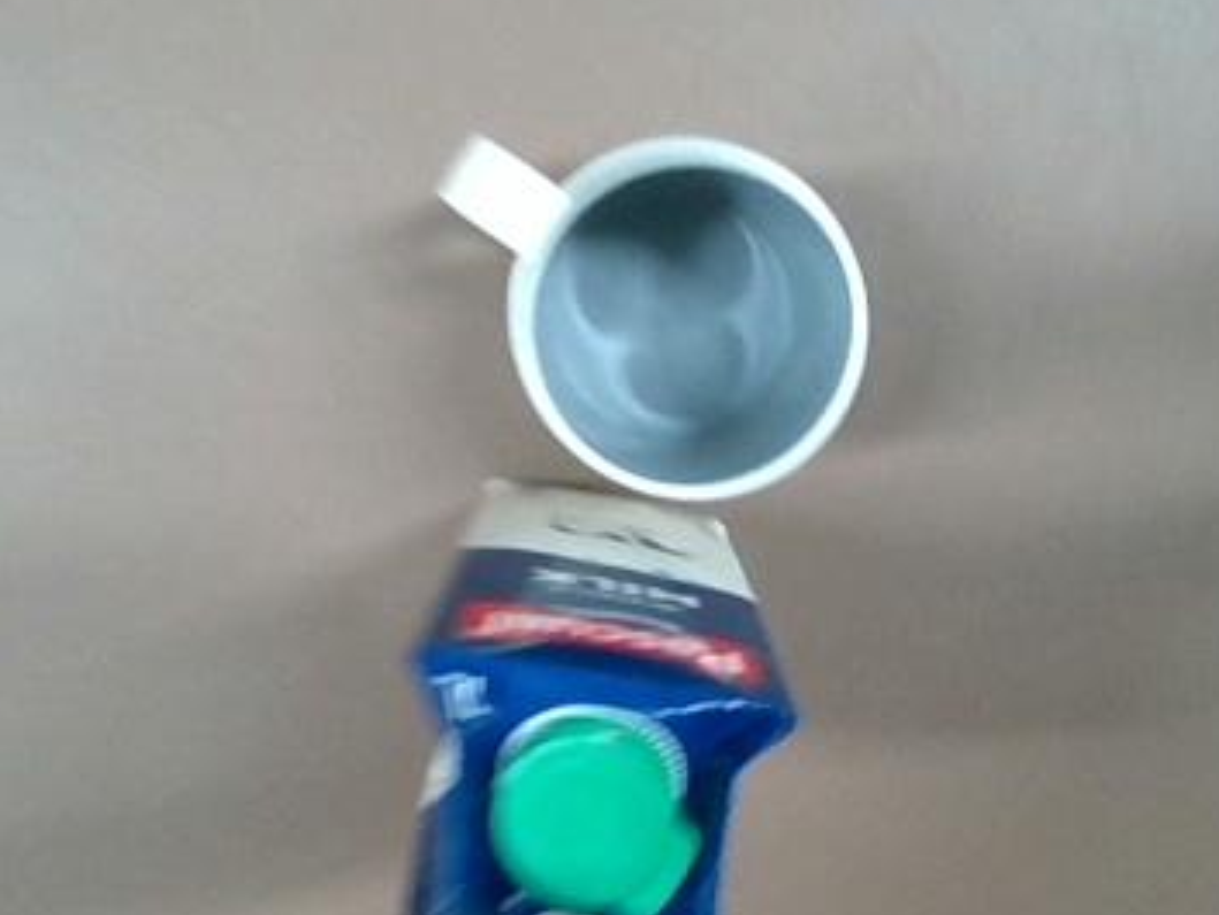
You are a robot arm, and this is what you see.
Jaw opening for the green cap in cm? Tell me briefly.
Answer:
Somewhere near 3.8 centimetres.
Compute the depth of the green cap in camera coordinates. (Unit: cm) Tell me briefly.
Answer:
Around 23.5 centimetres.
